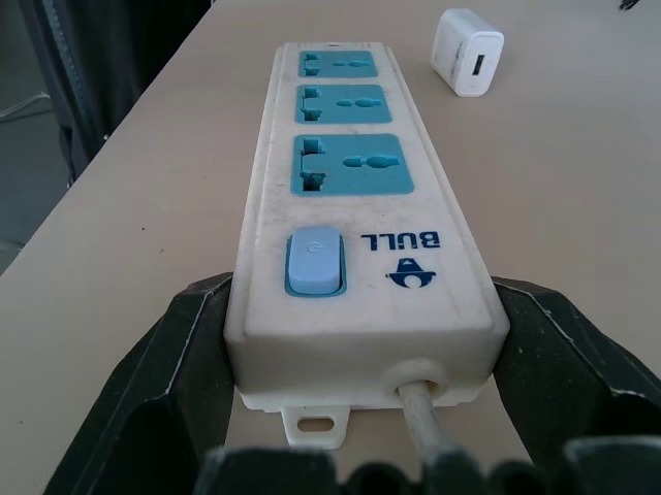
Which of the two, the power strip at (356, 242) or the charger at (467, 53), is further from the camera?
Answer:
charger
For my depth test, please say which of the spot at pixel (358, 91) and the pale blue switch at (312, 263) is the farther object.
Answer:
spot at pixel (358, 91)
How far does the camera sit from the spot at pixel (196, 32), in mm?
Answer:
315
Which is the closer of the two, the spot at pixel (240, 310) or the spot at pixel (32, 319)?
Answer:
spot at pixel (240, 310)
